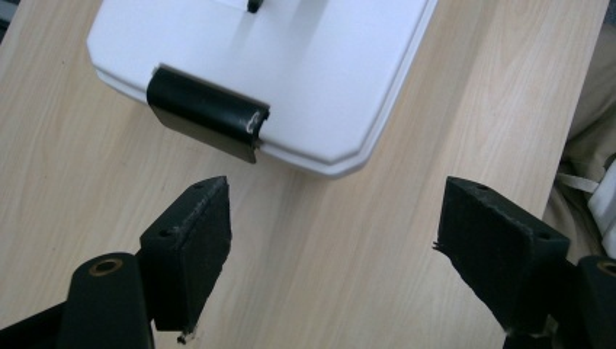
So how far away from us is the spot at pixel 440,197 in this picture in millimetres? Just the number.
285
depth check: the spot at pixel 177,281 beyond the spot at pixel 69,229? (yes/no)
No.
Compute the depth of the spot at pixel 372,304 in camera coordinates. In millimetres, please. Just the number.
281
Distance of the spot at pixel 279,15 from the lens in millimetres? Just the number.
167
